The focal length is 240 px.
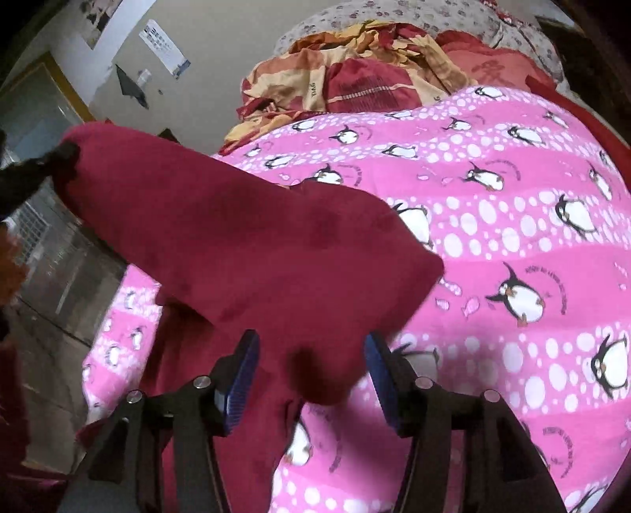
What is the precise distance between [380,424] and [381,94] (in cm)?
71.1

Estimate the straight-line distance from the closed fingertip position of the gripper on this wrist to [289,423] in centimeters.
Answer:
9.6

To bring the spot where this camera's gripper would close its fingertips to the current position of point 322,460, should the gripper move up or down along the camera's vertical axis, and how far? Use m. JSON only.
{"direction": "down", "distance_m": 0.106}

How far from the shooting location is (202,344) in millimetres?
260

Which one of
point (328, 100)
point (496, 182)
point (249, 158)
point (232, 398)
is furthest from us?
point (328, 100)

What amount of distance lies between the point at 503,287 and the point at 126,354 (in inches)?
22.99

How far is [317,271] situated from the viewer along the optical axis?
171 mm

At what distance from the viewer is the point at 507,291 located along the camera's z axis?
6.05 inches

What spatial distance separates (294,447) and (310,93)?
0.786 meters

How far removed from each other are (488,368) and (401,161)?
24.3cm

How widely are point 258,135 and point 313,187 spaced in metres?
0.321

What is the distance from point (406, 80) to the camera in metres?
0.466

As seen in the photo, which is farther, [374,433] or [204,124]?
[204,124]

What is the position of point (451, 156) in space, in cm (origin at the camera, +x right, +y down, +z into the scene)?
(17.5, -14.5, 24.1)

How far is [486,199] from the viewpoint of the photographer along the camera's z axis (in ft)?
0.610

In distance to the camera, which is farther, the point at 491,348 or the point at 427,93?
the point at 427,93

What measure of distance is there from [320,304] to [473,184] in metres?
0.204

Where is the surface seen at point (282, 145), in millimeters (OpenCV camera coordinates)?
(-53, -233, 403)

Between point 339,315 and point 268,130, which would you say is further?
point 268,130

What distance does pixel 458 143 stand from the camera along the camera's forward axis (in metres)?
0.241

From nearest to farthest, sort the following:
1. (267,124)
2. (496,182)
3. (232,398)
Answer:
(232,398) → (496,182) → (267,124)

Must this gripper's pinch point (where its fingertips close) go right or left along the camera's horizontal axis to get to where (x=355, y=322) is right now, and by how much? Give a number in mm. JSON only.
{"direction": "right", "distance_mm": 26}

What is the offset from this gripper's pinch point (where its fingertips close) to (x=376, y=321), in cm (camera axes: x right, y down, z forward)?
(4.1, -0.4, 2.2)

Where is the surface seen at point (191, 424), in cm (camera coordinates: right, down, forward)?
(-3.5, 4.4, 5.4)

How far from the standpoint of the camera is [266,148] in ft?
1.371

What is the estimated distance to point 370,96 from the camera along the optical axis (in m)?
0.530

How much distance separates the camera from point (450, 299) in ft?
0.597
